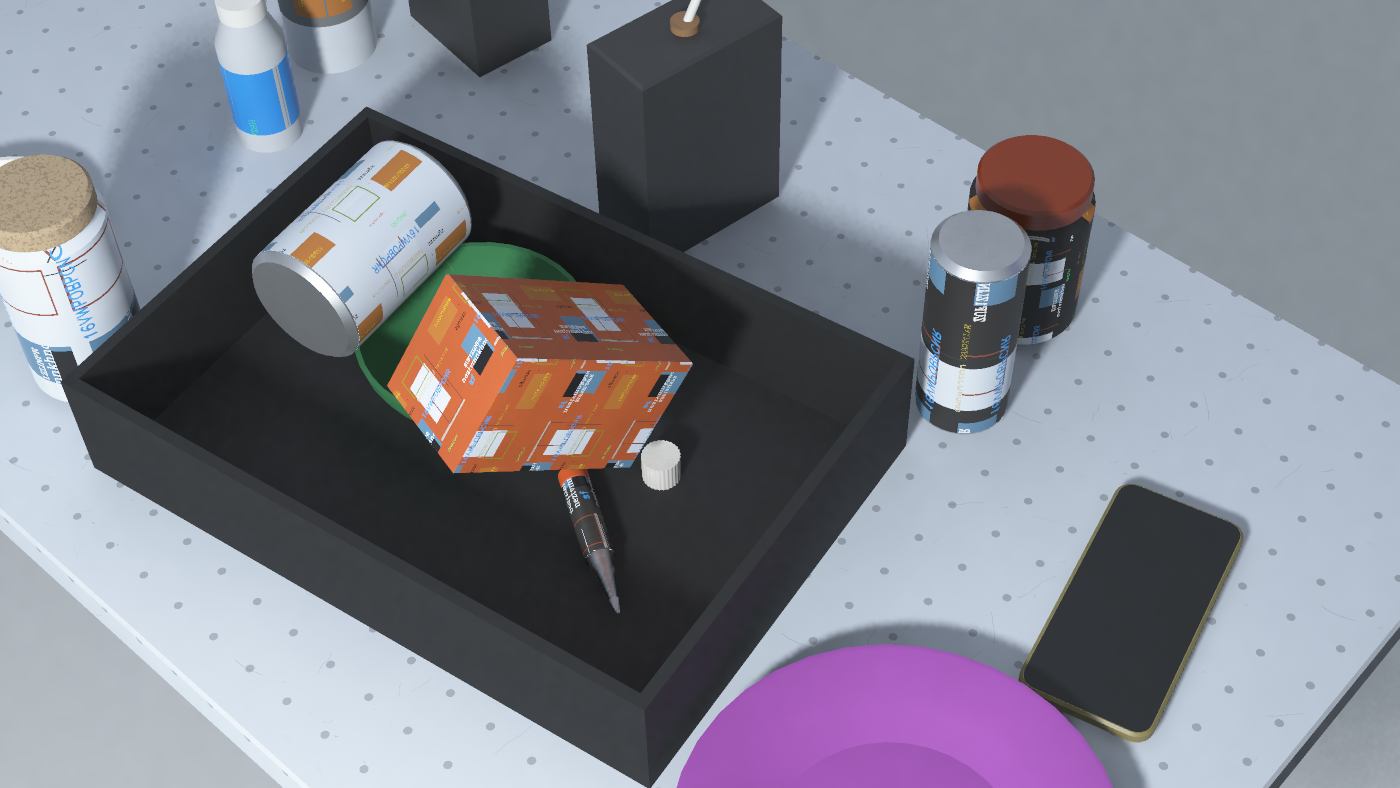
Ignore everything else; how wide is the can at [971, 320] (cm)?
5.1
